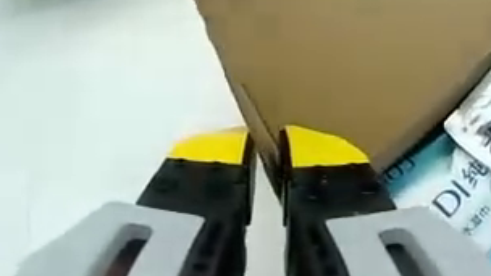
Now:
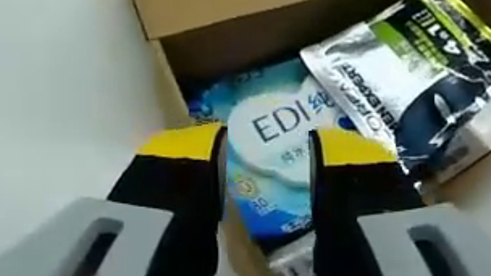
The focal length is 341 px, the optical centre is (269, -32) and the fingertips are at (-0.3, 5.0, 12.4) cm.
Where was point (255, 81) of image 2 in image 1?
[409, 174]
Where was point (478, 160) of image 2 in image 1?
out of view
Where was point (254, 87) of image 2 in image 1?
[409, 180]
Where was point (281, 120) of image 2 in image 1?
[443, 205]
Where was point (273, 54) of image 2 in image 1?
[420, 139]
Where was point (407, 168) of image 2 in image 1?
out of view
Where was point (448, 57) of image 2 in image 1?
out of view
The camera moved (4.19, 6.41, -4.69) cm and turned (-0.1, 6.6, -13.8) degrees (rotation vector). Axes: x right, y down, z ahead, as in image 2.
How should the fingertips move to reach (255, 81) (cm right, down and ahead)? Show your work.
Match in image 1: (409, 174)
Lens distortion: too large to triangulate
Depth by eye: about 22.4 cm
Right of the camera: about -0.9 cm
Down from the camera: about 7.7 cm
Offset = (right, down, depth) - fingertips = (-0.9, 7.7, 22.4) - (-0.3, 5.0, 12.4) = (-0.6, 2.7, 10.0) cm
Between the fingers? no
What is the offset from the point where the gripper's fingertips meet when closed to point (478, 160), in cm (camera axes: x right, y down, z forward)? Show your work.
Match in image 1: out of view, so can't triangulate
Depth by eye: about 17.3 cm
Right of the camera: about 14.3 cm
Down from the camera: about 13.1 cm
Offset = (right, down, depth) - fingertips = (14.3, 13.1, 17.3) - (-0.3, 5.0, 12.4) = (14.6, 8.1, 4.9) cm
Between the fingers? no
